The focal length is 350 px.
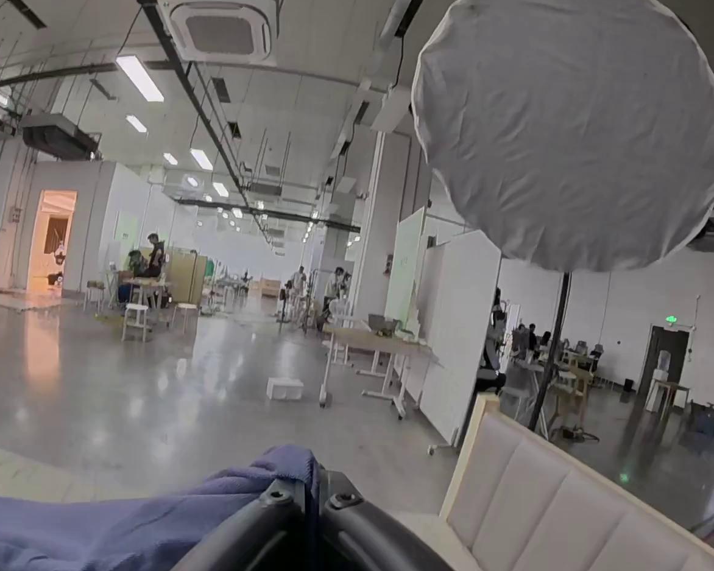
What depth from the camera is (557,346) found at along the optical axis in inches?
44.61

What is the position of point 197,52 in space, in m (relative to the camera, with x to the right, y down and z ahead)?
(-1.495, -2.420, 2.762)

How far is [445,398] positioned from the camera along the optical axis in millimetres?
2779

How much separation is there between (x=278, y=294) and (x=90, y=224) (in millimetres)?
4192

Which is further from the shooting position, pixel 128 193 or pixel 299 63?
pixel 128 193

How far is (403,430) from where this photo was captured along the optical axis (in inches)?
110.19

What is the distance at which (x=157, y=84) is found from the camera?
3.695 m

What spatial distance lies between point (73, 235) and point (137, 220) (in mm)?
1544

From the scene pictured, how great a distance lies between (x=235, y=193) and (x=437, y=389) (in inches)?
249.51

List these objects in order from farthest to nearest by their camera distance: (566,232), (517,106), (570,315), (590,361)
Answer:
(570,315) > (590,361) > (566,232) > (517,106)

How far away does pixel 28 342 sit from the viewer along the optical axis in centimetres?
263.9

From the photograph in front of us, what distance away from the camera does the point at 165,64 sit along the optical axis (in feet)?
11.372

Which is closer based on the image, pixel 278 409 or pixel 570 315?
pixel 278 409

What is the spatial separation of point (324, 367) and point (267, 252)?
11.393 ft

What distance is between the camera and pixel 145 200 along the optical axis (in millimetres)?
6772

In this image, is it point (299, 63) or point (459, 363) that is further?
point (299, 63)

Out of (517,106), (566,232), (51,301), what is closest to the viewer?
(517,106)

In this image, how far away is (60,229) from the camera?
17.713 feet

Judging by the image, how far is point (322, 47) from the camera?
487.4 centimetres

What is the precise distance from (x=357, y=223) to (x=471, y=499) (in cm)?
685.6

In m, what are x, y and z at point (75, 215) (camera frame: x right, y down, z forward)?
(-5.567, -1.615, 5.340)

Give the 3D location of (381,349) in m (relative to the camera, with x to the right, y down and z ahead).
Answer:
(0.239, 0.602, 3.232)

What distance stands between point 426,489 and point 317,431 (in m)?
0.978
